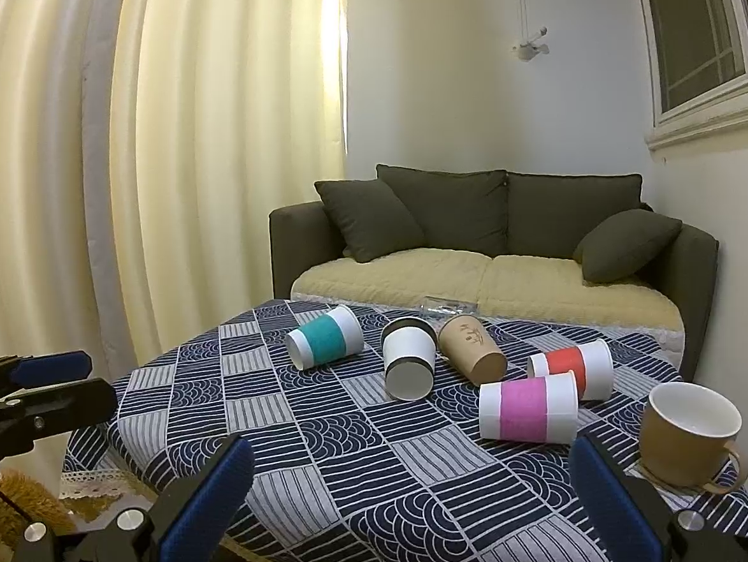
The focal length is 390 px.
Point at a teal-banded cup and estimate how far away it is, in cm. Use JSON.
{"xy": [329, 337], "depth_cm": 52.2}
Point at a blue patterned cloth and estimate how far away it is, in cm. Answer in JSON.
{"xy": [386, 499], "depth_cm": 29.9}
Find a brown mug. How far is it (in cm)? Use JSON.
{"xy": [683, 436], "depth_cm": 25.6}
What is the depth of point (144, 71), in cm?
72.0
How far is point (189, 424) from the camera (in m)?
0.385
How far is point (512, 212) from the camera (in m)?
1.446
